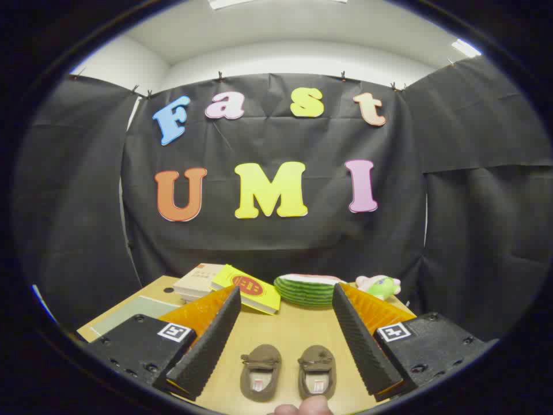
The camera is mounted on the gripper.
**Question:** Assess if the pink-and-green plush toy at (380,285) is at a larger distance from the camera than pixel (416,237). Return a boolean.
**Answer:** false

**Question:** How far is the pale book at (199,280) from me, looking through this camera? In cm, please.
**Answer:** The camera is 64.3 cm from the pale book at (199,280).

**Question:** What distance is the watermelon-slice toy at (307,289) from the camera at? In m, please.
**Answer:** It's about 0.600 m away.

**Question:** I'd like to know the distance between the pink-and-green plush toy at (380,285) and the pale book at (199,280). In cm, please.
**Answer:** About 69.3 cm apart.

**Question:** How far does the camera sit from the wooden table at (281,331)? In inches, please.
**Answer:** About 18.7 in from the camera.

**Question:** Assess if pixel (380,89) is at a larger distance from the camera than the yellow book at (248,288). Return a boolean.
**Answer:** true

